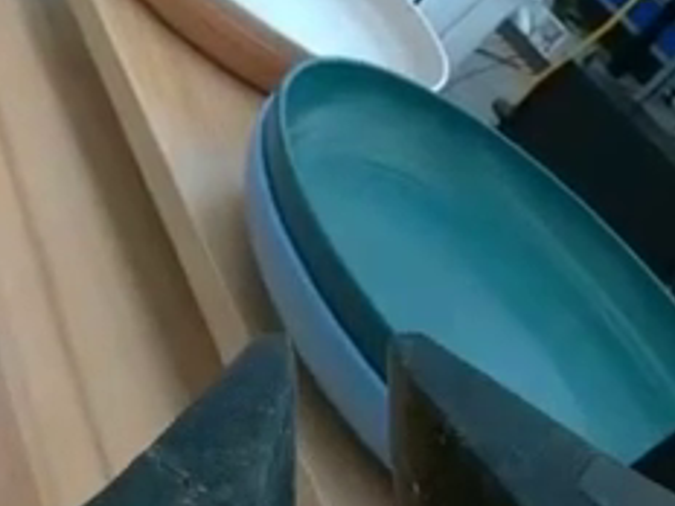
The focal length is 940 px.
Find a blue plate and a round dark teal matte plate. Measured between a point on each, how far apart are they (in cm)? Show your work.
Blue plate: at (347, 379), depth ≈ 22.4 cm
Round dark teal matte plate: at (452, 245), depth ≈ 36.1 cm
Gap across the image ≈ 5.9 cm
Depth gap = 36.1 - 22.4 = 13.7 cm
Distance = √(gap across the image² + depth gap²) = √(5.9² + 13.7²) = 14.9 cm
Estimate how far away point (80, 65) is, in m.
0.388
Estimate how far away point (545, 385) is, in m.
0.324
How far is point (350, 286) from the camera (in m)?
0.221
